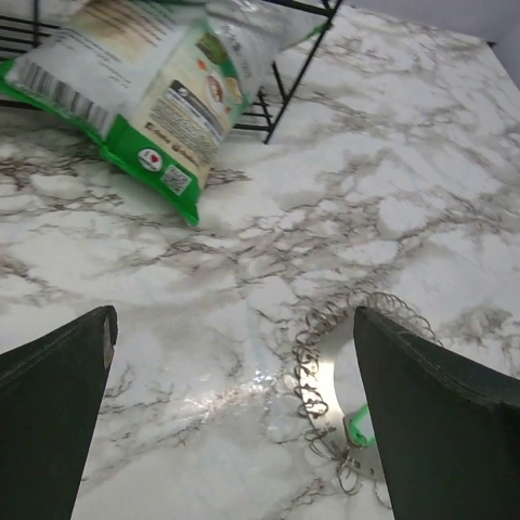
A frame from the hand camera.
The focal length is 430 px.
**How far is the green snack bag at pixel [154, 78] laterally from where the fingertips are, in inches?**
left: 2.5in

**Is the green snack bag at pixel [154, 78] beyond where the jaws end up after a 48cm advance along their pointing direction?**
no

